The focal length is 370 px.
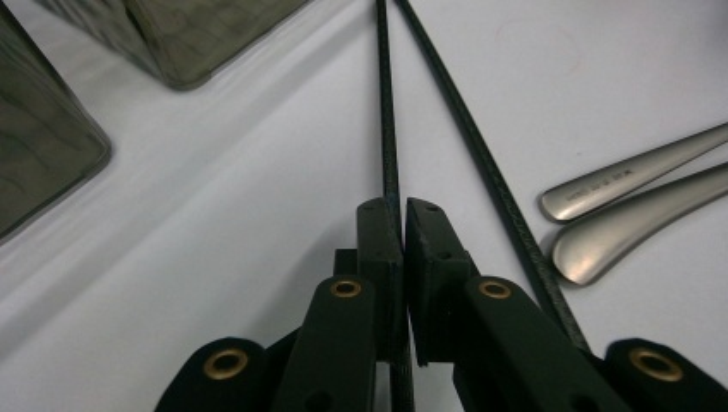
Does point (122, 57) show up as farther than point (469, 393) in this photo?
Yes

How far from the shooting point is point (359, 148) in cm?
13.9

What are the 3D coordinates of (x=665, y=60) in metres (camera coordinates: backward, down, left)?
(-0.173, -0.068, -0.141)

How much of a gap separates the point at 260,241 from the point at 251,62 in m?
0.08

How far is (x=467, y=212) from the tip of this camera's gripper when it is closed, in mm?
31

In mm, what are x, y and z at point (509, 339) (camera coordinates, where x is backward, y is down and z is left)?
(-58, 21, -22)

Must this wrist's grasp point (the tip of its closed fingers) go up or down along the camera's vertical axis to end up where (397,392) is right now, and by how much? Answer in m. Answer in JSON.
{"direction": "down", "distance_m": 0.035}

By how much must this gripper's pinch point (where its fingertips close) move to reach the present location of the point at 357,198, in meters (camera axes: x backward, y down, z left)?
(-0.016, -0.010, 0.012)

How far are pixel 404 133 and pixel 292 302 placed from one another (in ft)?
0.25

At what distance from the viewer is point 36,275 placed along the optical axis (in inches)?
4.32

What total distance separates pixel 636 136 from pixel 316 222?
0.13 meters

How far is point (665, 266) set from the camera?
0.12 meters

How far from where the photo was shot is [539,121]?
0.495ft

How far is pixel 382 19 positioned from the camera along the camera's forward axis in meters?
0.17

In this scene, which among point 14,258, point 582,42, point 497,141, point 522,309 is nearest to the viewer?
point 522,309

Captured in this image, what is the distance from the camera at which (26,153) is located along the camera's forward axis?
10.4 centimetres

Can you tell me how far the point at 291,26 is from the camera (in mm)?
167

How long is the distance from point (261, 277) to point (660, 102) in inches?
7.05

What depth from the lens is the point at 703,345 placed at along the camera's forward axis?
11.3 cm

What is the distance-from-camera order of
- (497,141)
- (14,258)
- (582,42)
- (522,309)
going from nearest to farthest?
(522,309) → (14,258) → (497,141) → (582,42)

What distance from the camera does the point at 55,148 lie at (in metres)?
0.11

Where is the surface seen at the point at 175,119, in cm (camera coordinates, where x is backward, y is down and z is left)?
(-13.9, -3.3, 7.1)

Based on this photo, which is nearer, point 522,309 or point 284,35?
point 522,309

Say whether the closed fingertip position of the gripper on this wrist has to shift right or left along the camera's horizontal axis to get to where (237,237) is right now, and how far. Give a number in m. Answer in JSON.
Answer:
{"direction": "left", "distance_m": 0.050}

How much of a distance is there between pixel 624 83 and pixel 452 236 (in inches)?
5.52

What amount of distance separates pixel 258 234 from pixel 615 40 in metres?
0.19

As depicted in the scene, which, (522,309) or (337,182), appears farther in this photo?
(337,182)
